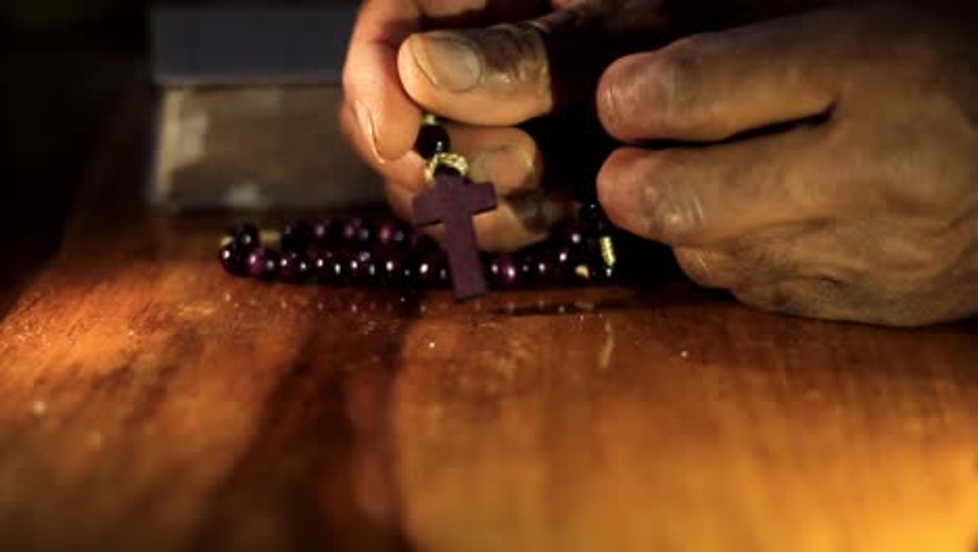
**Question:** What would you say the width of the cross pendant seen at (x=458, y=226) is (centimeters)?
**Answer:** about 1.6 cm

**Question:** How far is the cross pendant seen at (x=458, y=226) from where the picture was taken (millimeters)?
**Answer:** about 414 mm

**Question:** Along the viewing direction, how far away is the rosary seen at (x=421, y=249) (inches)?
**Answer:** about 17.7 in

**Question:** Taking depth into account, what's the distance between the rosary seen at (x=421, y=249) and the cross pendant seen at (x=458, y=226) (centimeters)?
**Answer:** about 3.7 cm

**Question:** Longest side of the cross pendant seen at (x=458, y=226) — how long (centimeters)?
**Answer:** about 2.6 cm

